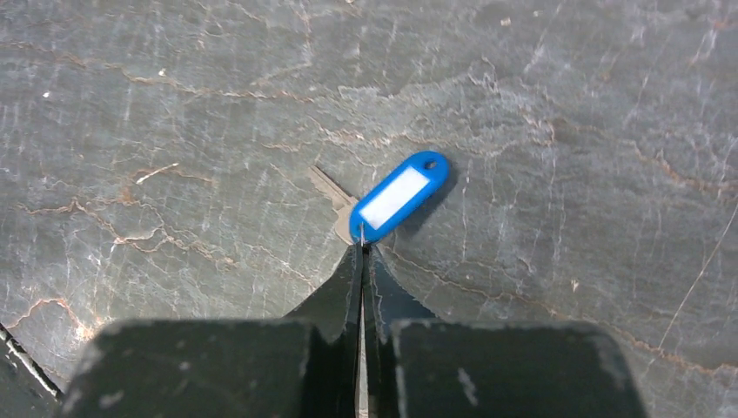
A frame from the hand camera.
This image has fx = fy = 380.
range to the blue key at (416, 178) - 15.1 cm.
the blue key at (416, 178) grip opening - 1.7 cm.
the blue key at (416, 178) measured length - 5.0 cm.
